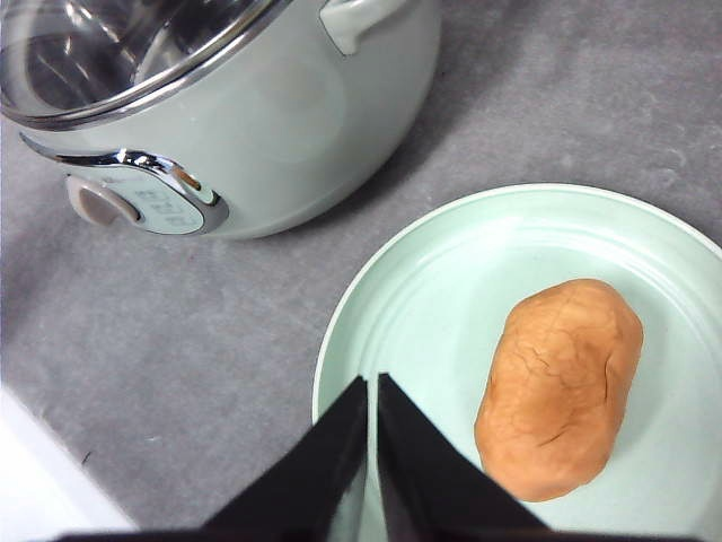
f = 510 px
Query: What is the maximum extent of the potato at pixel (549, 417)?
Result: 0.088 metres
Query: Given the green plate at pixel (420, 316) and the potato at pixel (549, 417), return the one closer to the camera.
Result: the potato
